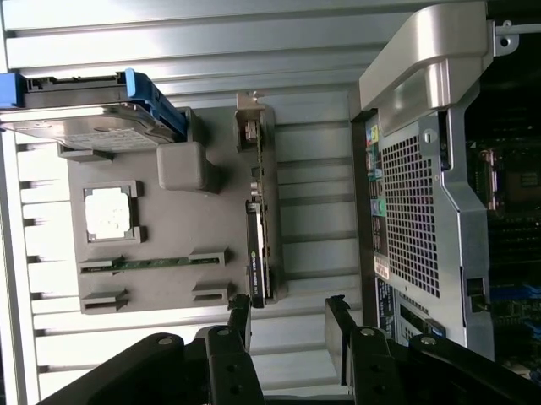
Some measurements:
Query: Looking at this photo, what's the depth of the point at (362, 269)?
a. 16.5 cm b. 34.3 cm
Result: b.
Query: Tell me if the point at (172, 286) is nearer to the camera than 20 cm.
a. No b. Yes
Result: a.
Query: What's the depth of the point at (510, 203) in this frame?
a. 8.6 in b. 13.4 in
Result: b.
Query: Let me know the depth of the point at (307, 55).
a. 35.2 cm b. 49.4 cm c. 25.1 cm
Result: a.
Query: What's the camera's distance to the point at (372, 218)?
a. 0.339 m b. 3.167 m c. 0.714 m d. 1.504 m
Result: a.
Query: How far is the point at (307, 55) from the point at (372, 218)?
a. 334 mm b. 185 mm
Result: b.
